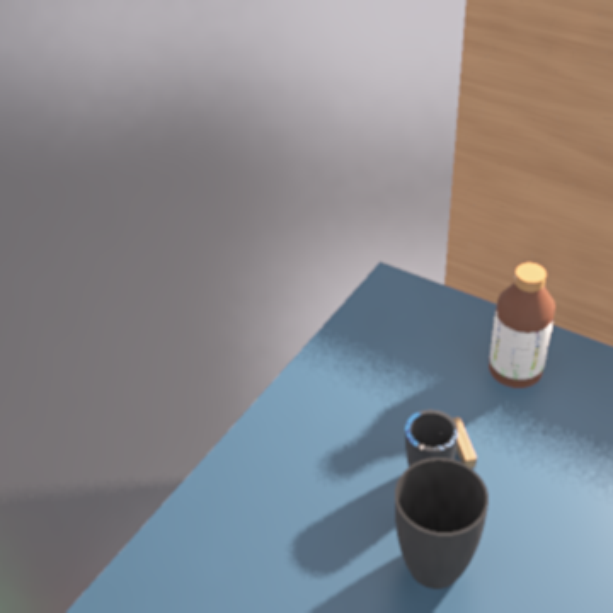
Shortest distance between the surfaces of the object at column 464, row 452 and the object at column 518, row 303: 7.9 cm
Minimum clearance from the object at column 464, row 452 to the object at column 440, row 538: 8.3 cm
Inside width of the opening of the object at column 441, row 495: 7.4 cm
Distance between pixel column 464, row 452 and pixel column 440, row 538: 18.6 cm
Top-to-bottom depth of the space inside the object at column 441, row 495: 10.5 cm
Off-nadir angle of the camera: 48°
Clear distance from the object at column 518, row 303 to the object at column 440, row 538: 20.2 cm
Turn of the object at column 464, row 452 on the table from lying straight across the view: 79°
